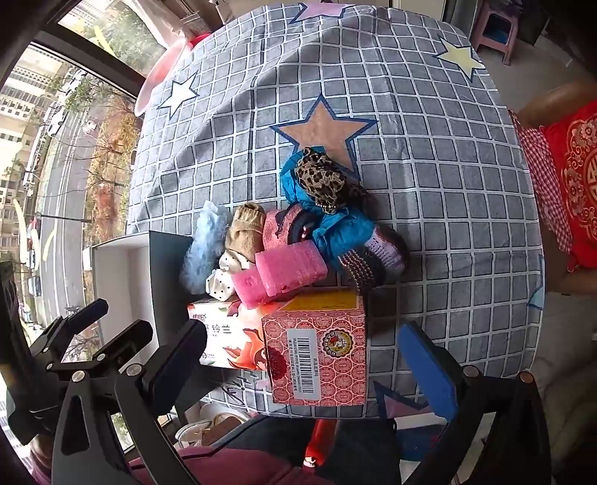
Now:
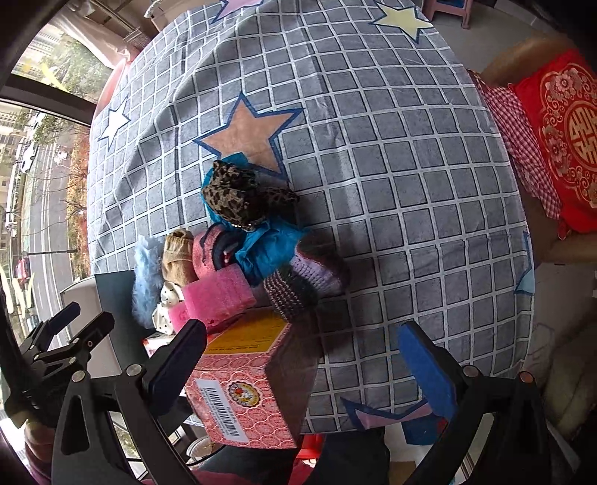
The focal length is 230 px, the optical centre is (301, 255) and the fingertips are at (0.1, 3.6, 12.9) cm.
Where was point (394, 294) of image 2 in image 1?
[435, 289]
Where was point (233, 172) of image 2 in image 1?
[325, 160]
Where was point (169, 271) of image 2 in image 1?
[235, 239]
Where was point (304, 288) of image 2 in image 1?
[378, 266]
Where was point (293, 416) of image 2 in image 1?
[365, 374]
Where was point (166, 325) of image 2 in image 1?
[223, 290]
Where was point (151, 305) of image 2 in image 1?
[205, 271]
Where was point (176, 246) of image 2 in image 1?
[249, 216]
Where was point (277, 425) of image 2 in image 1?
[357, 377]
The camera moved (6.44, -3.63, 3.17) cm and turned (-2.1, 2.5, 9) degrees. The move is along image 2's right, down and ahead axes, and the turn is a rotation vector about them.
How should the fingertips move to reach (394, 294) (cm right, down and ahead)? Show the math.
Same point in image 1: (435, 289)
Lens distortion: noticeable, but triangulation still works here
With the camera's turn undone = (435, 289) rotated by (2.1, -2.5, -9) degrees = (424, 260)
Disparity in y = 260 − 294 = -34 px
Pixels from centre = 260 − 255 = 5 px
Depth = (focal length × move down − pixels from centre × move ahead) / disparity = (230 × (-3.63) − 5 × 3.17) / (-34) = (-834.9 − 15.85) / (-34) = -850.75 / (-34) = 25.0 cm
Right of the camera ≈ 10.9 cm
Down from the camera ≈ 4.6 cm
Offset = (right, down, depth) − fingertips = (10.9, 4.6, 25.0) − (0.1, 3.6, 12.9) = (10.8, 1.0, 12.1) cm
Between the fingers? no
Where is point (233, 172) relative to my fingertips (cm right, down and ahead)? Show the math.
Same point in image 1: (325, 160)
Lens distortion: too large to triangulate
Estimated depth ≈ 20.3 cm
Right of the camera ≈ -6.5 cm
Down from the camera ≈ -7.9 cm
Offset = (right, down, depth) − fingertips = (-6.5, -7.9, 20.3) − (0.1, 3.6, 12.9) = (-6.6, -11.5, 7.4) cm
Between the fingers? no
